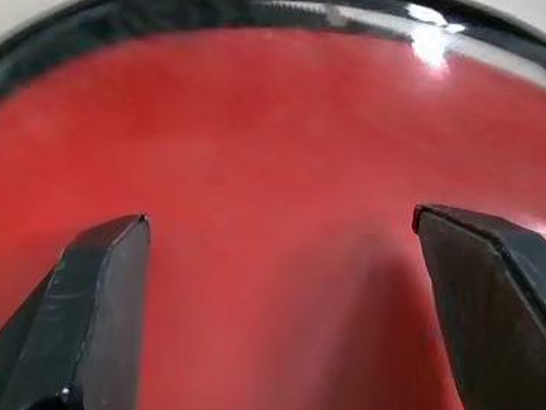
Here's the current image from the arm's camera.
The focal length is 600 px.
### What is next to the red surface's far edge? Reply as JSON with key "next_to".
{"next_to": "shiny black curved rim"}

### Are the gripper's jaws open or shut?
Open, spread apart

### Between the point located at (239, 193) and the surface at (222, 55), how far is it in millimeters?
42 mm

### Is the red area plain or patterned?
It looks plain, with no clear pattern on it.

